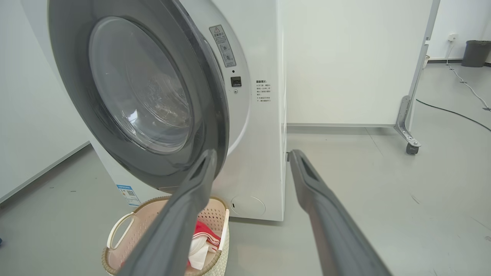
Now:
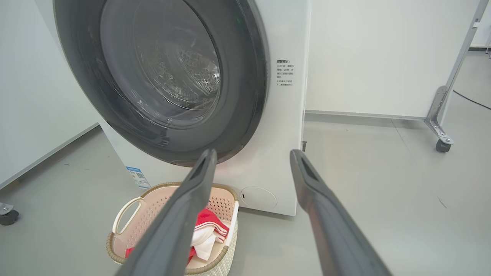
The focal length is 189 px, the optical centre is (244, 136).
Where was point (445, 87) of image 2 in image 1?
[409, 97]
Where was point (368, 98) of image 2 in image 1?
[342, 109]
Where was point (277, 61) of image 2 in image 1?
[256, 81]
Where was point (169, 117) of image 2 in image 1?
[160, 134]
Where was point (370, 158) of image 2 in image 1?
[348, 163]
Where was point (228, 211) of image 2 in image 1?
[219, 221]
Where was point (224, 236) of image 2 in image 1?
[217, 245]
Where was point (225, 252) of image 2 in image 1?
[219, 257]
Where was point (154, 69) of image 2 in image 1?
[145, 91]
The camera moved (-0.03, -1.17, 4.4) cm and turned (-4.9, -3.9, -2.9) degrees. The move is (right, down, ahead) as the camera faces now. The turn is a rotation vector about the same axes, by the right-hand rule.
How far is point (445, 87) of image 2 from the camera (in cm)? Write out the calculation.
Same point in image 1: (409, 97)
Lens distortion: too large to triangulate
Depth by eye ≈ 71.8 cm
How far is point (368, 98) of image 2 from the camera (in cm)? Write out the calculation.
Same point in image 1: (342, 109)
Lens distortion: small
Without the rotation = (342, 109) rotated by (4.9, 3.9, 2.9) degrees = (362, 96)
Parallax in x = 362 - 368 = -6 px, too small to triangulate
Depth by eye ≈ 84.2 cm
